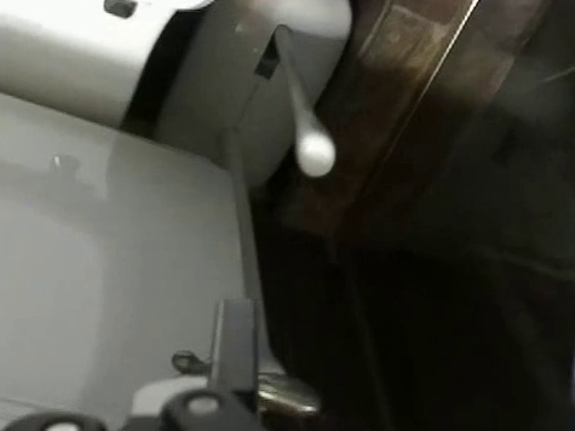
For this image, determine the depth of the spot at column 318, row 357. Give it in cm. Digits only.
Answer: 86.4
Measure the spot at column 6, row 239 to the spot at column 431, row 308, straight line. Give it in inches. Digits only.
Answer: 23.2
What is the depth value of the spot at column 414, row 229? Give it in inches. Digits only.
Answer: 41.6
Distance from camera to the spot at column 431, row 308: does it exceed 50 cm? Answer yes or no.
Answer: Yes
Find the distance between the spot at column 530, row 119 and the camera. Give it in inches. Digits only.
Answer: 40.9
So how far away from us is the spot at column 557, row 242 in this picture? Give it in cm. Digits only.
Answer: 114.5
